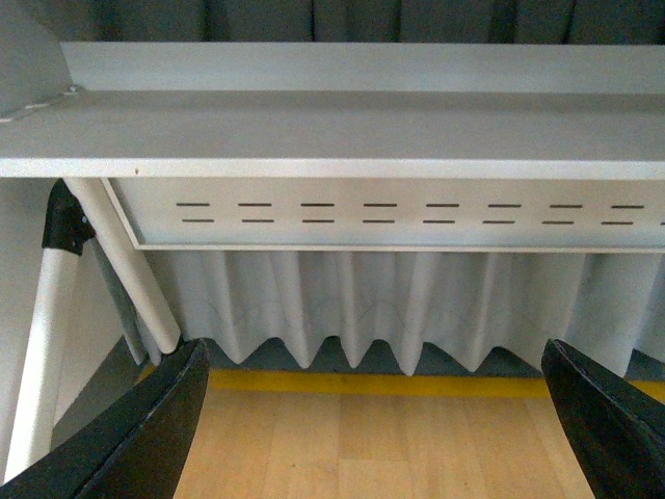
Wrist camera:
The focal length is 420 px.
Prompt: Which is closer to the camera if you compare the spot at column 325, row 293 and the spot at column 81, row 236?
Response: the spot at column 81, row 236

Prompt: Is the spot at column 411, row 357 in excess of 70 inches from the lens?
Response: nope

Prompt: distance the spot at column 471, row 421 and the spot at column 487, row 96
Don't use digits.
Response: twenty-two inches

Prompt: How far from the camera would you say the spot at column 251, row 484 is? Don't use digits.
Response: twenty-five inches

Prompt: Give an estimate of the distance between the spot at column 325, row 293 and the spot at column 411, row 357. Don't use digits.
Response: eight inches

